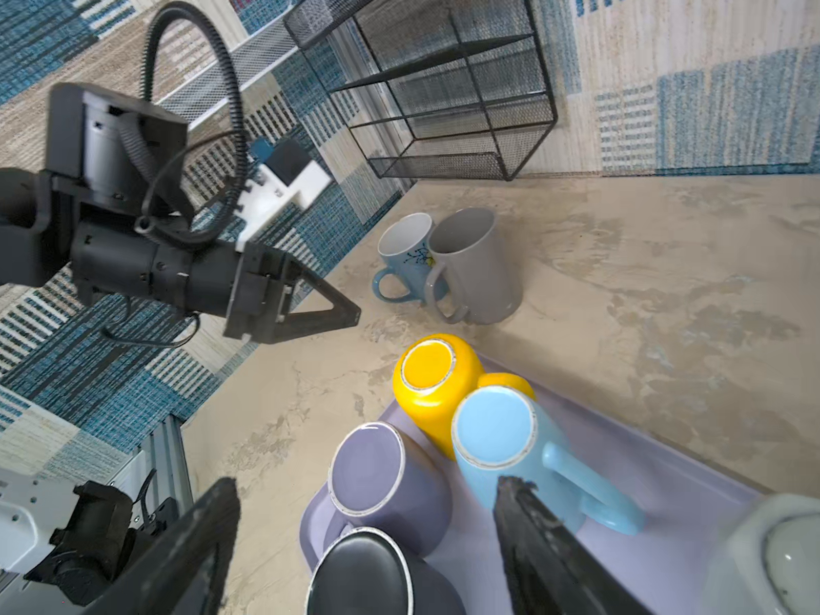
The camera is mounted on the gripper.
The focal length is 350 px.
First claim: the grey ceramic mug at [480, 246] is not nearer the camera than the blue mug at [508, 441]. Second claim: the blue mug at [508, 441] is not nearer the camera than the grey ceramic mug at [480, 246]. Which is accurate, the second claim or the first claim? -> the first claim
Discarding the one that sits higher in the picture, which of the grey ceramic mug at [480, 246] or the blue mug at [508, 441] is kept? -> the blue mug
Sliding a ruler held flat across the picture from its bottom edge upward, which of the blue mug at [508, 441] or the grey ceramic mug at [480, 246] does the ruler reach first? -> the blue mug
If the gripper moved a little to the right in this view, would it get closer to the grey ceramic mug at [480, 246]? -> yes
Does reaching the blue mug at [508, 441] with the camera take a longer move than reaching the grey ceramic mug at [480, 246]? -> no
